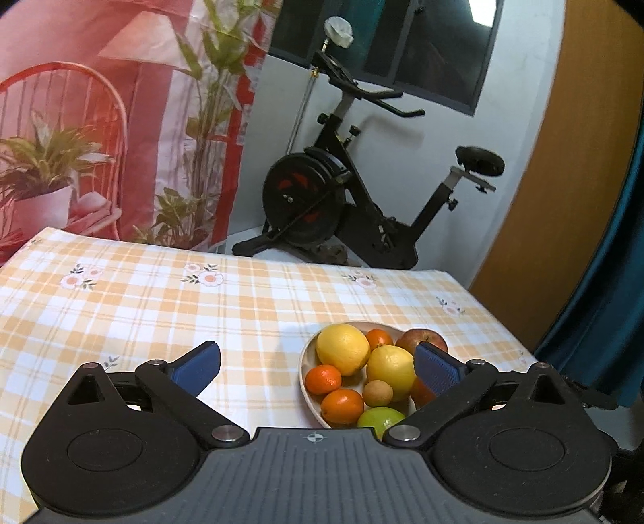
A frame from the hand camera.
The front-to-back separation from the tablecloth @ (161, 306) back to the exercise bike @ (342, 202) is 98.5 cm.
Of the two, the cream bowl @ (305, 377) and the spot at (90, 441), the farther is the cream bowl @ (305, 377).
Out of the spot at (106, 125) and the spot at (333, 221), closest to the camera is the spot at (106, 125).
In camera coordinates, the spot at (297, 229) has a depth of 149.1 cm.
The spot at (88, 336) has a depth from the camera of 26.0 cm.
